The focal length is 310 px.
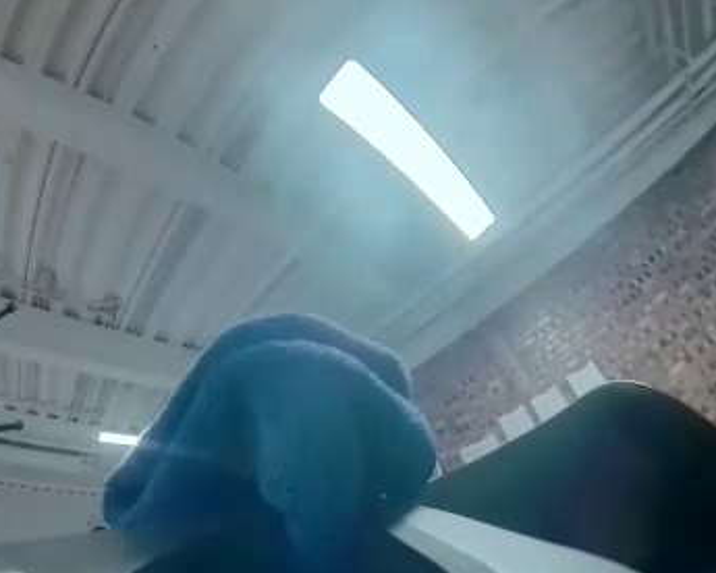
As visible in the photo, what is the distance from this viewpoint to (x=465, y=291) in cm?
235.5

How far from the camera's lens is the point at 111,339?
1.959 meters

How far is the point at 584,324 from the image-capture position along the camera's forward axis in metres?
1.873

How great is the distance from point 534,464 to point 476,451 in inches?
84.69

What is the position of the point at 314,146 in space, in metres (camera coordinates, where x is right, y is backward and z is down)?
(-0.230, -1.713, -0.788)

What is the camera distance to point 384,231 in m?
2.279

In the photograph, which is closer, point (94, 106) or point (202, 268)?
point (94, 106)

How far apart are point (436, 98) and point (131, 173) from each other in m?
1.628

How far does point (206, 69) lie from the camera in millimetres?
1253

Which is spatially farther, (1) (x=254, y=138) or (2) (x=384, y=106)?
(1) (x=254, y=138)

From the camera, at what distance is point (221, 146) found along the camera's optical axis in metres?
1.528

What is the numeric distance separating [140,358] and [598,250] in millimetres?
3500

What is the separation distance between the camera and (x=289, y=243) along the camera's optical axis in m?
1.807

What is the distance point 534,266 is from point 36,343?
11.863 feet

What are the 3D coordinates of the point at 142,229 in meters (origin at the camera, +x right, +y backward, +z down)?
(-1.278, -1.648, -0.387)

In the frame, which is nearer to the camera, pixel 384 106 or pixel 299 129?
pixel 384 106

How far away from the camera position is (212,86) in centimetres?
131.7
